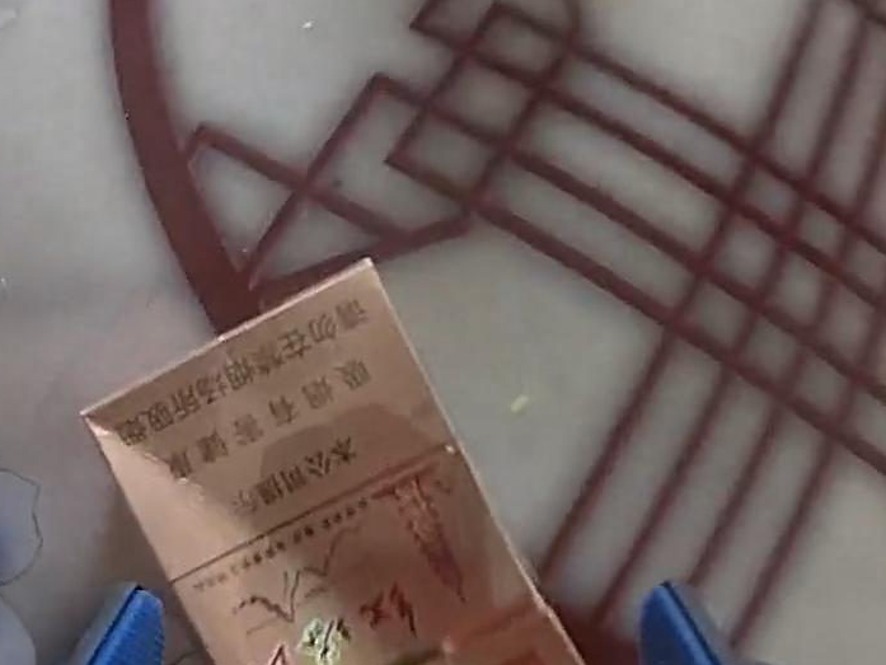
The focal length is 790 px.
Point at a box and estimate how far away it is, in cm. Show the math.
Location: (378, 632)
Opposite edges: (204, 646), (486, 496)
Size in the image = sqrt((486 - 204)**2 + (646 - 496)**2) = 319 px
True size ~ 5.2 cm
Distance = focal length * true size / size in the image = 790 * 5.2 / 319 = 12.9 cm
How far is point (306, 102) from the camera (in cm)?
15.5
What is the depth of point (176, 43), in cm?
15.6
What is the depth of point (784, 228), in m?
0.153
